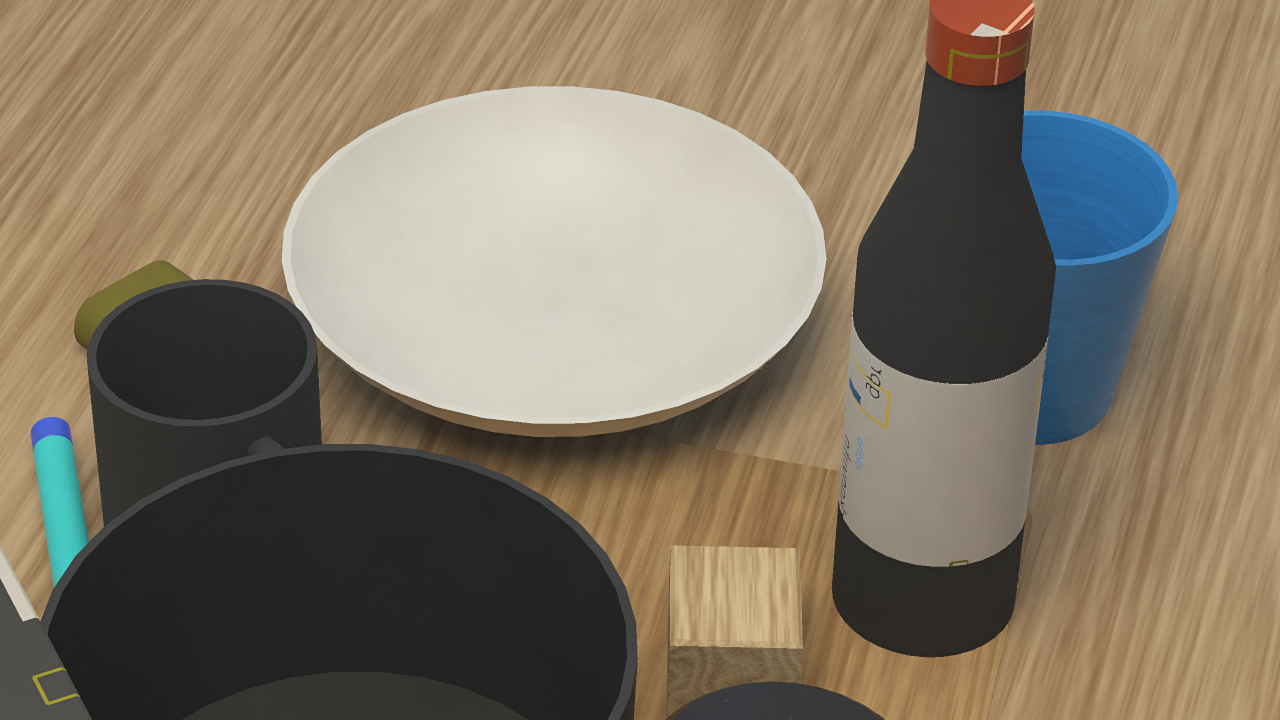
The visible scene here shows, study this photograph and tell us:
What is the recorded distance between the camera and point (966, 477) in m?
1.094

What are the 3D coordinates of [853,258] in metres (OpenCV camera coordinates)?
(0.078, -0.037, 1.301)

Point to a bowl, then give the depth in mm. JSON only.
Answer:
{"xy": [554, 259], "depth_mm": 1289}

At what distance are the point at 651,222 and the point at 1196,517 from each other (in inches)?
9.14

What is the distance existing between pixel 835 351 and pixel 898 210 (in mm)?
210

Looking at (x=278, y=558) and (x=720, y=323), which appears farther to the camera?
(x=720, y=323)

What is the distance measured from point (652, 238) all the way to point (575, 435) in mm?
133

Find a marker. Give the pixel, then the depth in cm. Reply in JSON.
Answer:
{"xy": [59, 493], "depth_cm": 117.5}

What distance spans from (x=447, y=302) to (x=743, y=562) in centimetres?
19.7

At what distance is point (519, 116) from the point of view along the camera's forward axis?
4.295 ft

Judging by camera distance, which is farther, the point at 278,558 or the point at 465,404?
the point at 465,404

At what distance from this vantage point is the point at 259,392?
1.184 metres

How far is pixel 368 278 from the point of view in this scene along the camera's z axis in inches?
49.77

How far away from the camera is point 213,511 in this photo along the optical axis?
3.510 ft

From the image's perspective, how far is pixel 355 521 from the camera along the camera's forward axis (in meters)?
1.088

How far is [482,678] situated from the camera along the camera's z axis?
3.659 feet

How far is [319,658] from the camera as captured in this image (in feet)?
3.680

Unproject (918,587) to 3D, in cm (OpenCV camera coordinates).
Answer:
(8.8, 7.2, 112.4)
